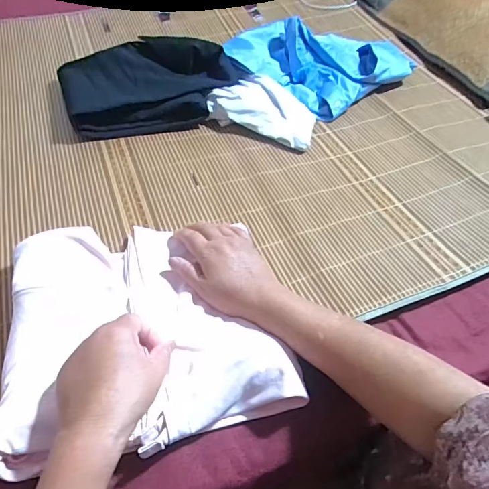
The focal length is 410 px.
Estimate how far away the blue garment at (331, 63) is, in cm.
87.2
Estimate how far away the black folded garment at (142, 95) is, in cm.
77.3
